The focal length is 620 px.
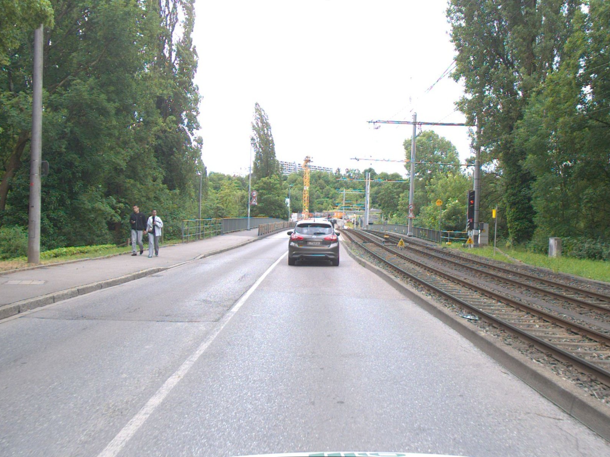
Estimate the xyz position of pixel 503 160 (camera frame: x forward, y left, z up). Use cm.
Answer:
(3821, -1243, 406)

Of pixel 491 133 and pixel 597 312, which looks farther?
pixel 491 133

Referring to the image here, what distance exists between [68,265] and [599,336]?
1339 centimetres

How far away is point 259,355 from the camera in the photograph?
23.7 feet

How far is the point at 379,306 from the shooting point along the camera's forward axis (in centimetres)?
1133

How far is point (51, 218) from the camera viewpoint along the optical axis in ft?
88.4

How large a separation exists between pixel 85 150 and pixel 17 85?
4.97 metres

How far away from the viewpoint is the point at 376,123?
41.2m

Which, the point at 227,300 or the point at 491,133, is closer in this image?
the point at 227,300

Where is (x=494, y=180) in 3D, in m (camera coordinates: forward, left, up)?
(46.70, -14.49, 3.49)

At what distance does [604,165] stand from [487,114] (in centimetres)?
810

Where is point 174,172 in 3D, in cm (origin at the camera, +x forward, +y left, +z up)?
(4409, 925, 379)

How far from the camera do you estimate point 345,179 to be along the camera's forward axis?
203 feet

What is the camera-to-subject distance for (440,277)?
69.4 ft

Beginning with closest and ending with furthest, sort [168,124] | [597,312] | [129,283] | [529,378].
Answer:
[529,378], [597,312], [129,283], [168,124]

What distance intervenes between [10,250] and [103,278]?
11.9m

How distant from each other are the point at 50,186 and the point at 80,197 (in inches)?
49.3

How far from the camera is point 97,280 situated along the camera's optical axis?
13772mm

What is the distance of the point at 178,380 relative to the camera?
20.2ft

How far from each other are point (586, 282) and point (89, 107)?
2007 centimetres

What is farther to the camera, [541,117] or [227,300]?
[541,117]

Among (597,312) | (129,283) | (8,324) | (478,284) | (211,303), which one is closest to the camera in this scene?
(8,324)

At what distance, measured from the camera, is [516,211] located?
37.3 meters
